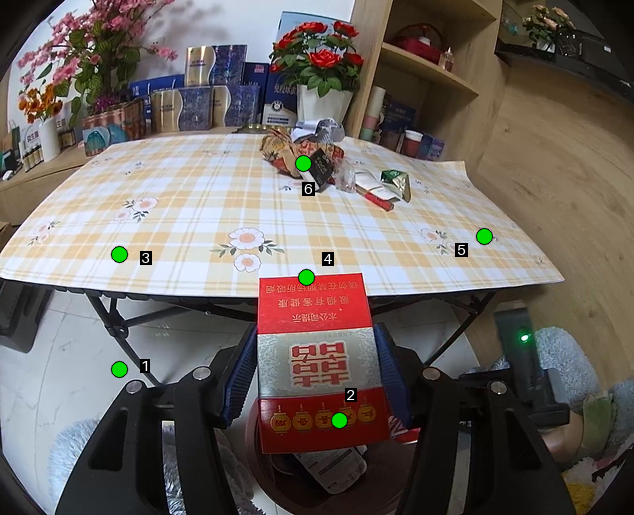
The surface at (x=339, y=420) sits 8.6 cm from the camera.
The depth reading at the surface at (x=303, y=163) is 34.1 cm.
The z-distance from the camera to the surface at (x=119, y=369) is 49.5 cm.
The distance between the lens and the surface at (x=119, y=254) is 20.2 cm.
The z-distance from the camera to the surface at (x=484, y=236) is 40.1 cm.
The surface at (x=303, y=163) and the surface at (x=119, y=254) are 27.6 cm apart.
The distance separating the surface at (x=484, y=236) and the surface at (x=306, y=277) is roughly 44.3 cm.
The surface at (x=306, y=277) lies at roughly 12.5 cm from the camera.
